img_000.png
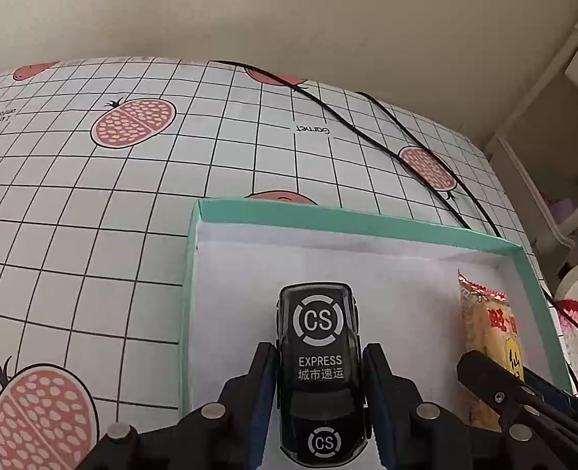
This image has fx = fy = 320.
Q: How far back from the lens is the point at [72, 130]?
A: 0.194 m
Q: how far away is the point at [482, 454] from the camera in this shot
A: 0.053 m
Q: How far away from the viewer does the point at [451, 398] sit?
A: 0.139 m
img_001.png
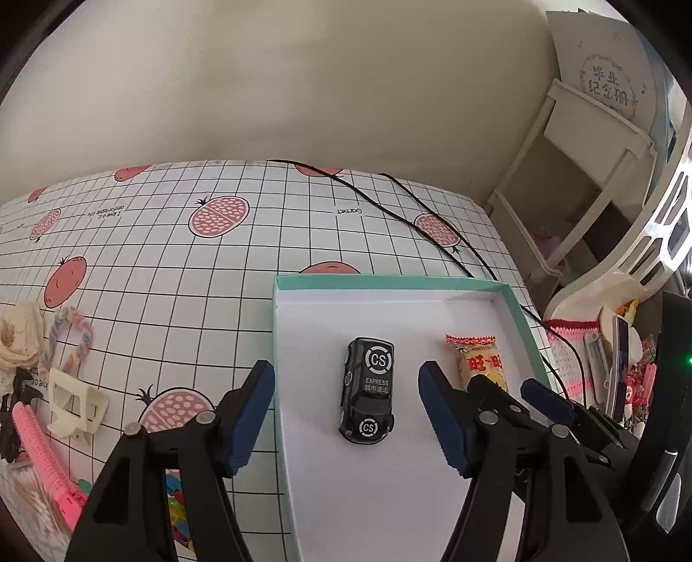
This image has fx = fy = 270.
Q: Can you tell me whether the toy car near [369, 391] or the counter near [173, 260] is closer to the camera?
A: the toy car
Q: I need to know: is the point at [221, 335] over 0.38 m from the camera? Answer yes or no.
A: no
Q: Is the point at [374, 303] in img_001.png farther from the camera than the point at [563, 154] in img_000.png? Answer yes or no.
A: no
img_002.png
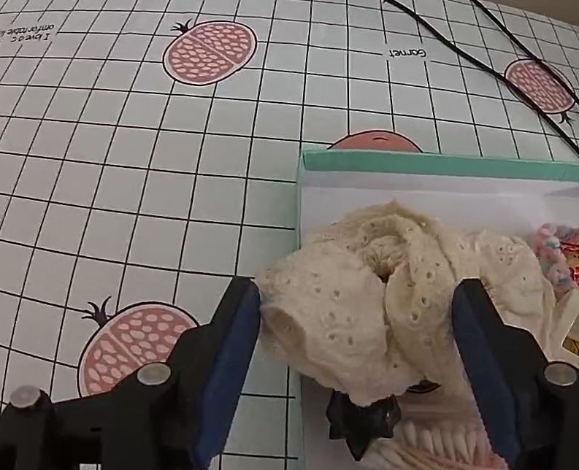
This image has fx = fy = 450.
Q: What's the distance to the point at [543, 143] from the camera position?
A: 0.276 m
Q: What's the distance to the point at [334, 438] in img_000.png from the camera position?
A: 0.087 m
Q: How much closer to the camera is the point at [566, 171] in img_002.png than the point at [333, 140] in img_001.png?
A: 0.147 m
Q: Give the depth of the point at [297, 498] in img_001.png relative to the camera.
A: 0.130 m
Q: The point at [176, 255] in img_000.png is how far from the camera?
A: 0.157 m
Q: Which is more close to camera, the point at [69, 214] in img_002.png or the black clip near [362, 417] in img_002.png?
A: the black clip near [362, 417] in img_002.png
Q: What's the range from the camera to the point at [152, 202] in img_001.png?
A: 0.245 m
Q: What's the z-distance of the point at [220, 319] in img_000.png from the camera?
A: 0.139 m
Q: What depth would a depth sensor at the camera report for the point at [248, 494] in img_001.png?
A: 0.126 m
